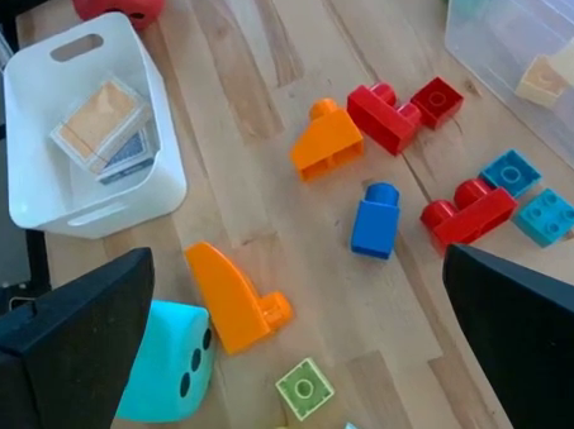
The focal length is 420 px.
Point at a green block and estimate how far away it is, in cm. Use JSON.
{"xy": [304, 386], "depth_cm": 31.2}
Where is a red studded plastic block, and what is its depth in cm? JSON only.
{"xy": [440, 101], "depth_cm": 36.5}
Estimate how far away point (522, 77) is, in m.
0.315
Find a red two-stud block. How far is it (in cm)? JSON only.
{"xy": [459, 225], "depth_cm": 31.1}
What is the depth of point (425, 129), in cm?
37.4
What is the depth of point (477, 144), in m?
0.361
